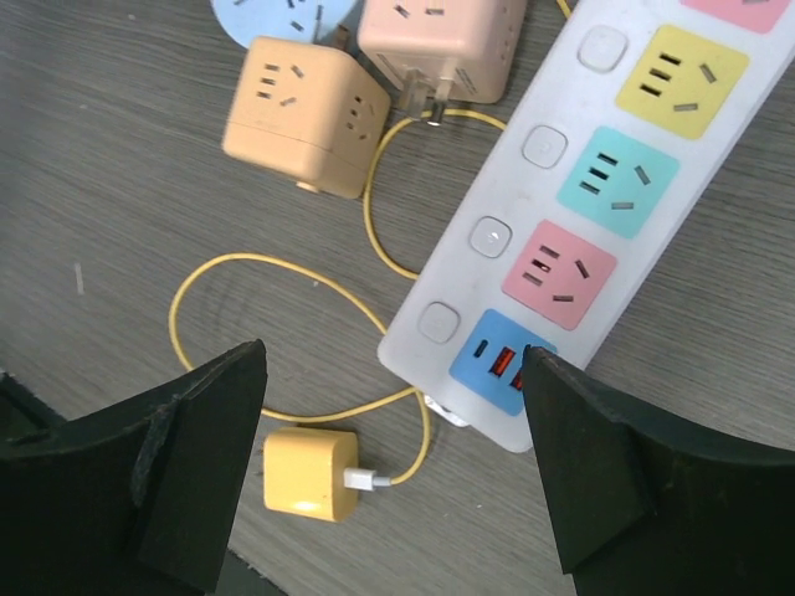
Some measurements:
A vertical line sweeps across the photo from left to right. Which does it reach last, the round pale blue socket or the pink adapter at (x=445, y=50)?

the pink adapter

Moving rightward in the image from the round pale blue socket, is the gripper heading away from or toward the pink adapter?

toward

